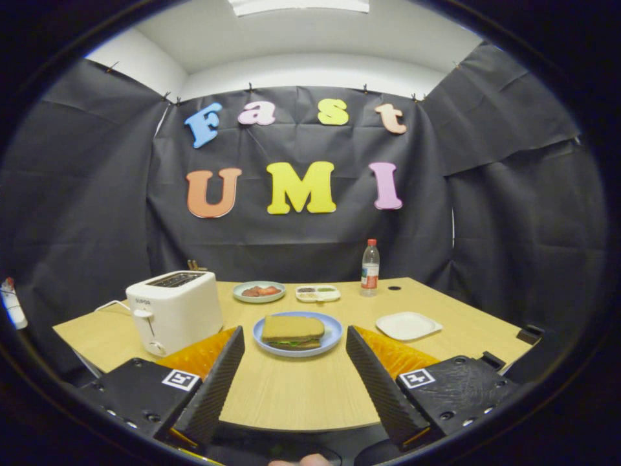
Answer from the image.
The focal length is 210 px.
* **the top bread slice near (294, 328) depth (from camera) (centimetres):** 39
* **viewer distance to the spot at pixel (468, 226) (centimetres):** 91
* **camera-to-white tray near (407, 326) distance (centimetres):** 42
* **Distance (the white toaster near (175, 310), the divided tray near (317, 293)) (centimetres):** 54
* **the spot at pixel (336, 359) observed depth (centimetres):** 32
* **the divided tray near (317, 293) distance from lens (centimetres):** 73
